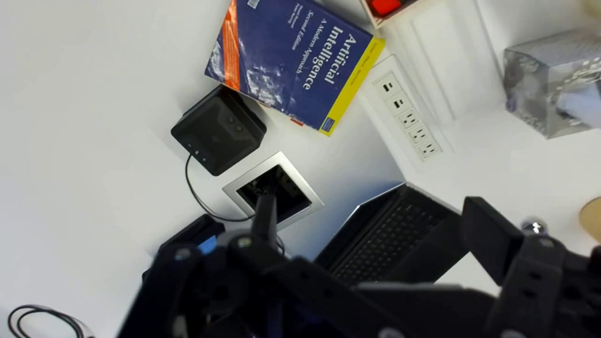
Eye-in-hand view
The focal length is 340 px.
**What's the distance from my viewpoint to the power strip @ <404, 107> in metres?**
0.652 meters

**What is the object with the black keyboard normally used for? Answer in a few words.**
computing and typing

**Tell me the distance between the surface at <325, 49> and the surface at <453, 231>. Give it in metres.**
0.506 meters

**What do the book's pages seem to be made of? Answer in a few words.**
paper

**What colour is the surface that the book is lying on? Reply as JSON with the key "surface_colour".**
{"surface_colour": "white"}

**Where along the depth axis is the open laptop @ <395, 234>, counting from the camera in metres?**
0.797 meters

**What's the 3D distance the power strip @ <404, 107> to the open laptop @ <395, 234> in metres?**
0.306 meters

